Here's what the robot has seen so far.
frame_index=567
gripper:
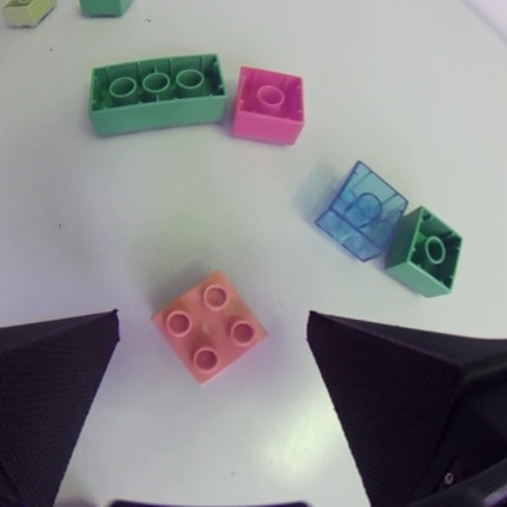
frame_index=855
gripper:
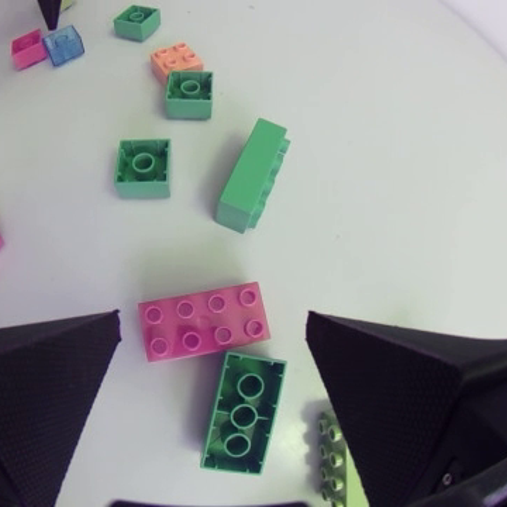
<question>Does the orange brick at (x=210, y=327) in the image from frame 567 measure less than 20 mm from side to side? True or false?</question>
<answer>False</answer>
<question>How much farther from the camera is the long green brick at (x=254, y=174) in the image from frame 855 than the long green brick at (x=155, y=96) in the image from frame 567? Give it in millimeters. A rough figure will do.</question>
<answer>35 mm</answer>
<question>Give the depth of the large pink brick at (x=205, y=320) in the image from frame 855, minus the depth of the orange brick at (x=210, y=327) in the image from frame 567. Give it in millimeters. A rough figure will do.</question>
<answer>47 mm</answer>
